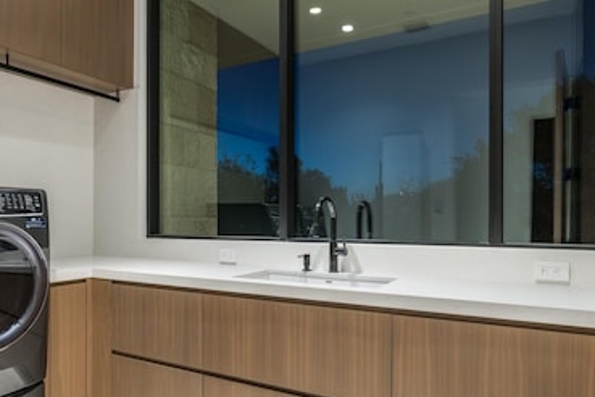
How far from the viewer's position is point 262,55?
3.13 meters

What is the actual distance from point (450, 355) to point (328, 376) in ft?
1.47

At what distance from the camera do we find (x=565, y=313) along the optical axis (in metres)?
1.51

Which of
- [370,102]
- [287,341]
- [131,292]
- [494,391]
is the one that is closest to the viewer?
[494,391]

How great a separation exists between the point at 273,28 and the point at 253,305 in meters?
1.84

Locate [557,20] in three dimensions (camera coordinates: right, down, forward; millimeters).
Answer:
(1297, -903, 2696)

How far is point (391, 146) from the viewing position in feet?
11.5

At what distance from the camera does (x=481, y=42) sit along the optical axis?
285 cm

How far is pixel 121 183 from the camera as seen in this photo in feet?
10.2

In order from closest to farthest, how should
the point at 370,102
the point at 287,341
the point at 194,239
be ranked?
the point at 287,341, the point at 194,239, the point at 370,102

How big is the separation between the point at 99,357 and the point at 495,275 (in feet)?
6.34

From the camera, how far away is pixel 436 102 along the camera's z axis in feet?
10.9

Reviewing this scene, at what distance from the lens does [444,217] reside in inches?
125

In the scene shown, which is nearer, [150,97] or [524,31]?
[524,31]

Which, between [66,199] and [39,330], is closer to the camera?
[39,330]

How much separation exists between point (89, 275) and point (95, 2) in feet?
5.31

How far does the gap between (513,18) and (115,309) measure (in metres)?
2.36

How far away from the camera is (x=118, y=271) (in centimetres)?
229

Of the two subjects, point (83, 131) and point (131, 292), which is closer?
point (131, 292)

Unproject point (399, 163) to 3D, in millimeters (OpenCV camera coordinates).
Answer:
(674, -233, 3446)

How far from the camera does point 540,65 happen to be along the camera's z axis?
263 cm

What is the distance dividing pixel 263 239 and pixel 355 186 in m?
0.93

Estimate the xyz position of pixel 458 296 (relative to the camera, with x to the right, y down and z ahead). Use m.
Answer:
(0.53, 0.33, 1.70)
